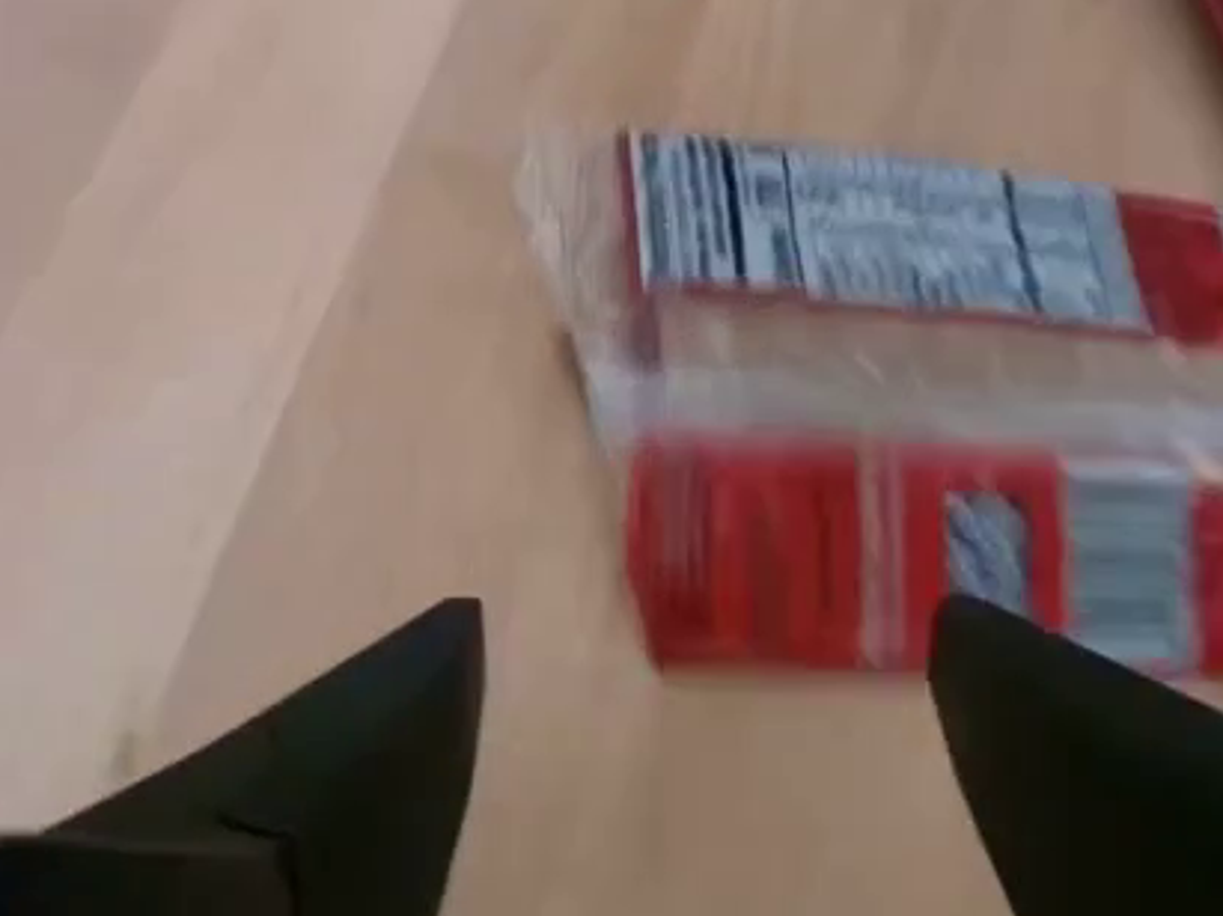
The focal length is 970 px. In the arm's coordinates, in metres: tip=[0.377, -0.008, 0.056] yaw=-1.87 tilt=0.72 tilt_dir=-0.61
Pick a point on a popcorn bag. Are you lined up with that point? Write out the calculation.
Popcorn bag: at (950, 385)
Spot straight below the gripper: (597, 711)
Offset right in the picture ≈ 0.068 m
Offset up in the picture ≈ 0.063 m
Picture right, in the arm's axes = (cos(yaw), sin(yaw)) = (cos(-1.87), sin(-1.87)) = (-0.295, -0.956)
Picture up, in the arm's axes = (-sin(yaw), cos(yaw)) = (0.956, -0.295)
Move = offset right × picture right + offset up × picture up = 0.068 × (-0.295, -0.956) + 0.063 × (0.956, -0.295) = (0.040, -0.084) m
Goal = tip + move = (0.377, -0.008) + (0.040, -0.084) = (0.417, -0.092) m
Length of the move = √(0.040² + (-0.084)²) = 0.093 m
Lined up (within 0.02 m)? 0.093 ≥ 0.02, so no
